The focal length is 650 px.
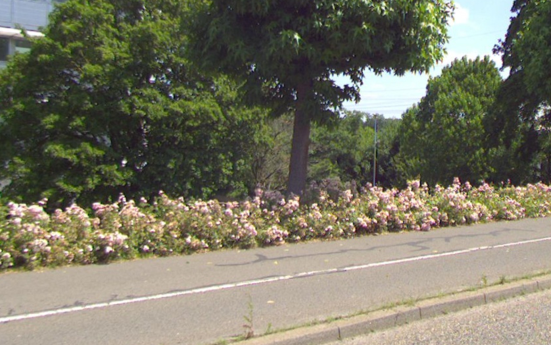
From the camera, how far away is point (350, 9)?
31.0ft

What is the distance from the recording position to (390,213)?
34.7 feet

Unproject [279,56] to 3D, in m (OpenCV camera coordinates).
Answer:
(0.06, -1.63, 9.53)

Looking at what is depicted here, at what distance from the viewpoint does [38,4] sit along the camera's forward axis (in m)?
36.2

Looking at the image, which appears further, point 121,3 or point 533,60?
point 121,3

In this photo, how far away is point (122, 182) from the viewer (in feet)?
84.3

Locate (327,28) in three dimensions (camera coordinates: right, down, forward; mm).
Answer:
(787, -2050, 9592)

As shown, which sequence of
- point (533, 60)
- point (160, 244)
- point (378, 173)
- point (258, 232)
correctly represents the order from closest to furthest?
point (160, 244)
point (258, 232)
point (533, 60)
point (378, 173)

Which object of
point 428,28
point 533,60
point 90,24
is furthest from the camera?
point 90,24

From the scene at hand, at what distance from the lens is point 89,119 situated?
2123 cm

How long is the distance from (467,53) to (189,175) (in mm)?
29907

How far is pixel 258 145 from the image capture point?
83.1 feet

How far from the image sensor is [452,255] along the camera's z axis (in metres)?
8.41

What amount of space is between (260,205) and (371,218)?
1.76 meters

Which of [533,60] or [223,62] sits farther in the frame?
[533,60]

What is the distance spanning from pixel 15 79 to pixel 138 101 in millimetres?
5522

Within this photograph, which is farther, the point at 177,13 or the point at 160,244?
the point at 177,13

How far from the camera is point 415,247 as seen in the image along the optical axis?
8.91 m

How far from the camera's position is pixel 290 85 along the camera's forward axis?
1218cm

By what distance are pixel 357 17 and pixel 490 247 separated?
3726 mm

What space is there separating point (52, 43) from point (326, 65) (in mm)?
13121

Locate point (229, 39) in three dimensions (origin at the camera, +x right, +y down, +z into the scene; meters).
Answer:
(-0.70, -1.97, 10.04)

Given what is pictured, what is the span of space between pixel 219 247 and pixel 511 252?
3.87m
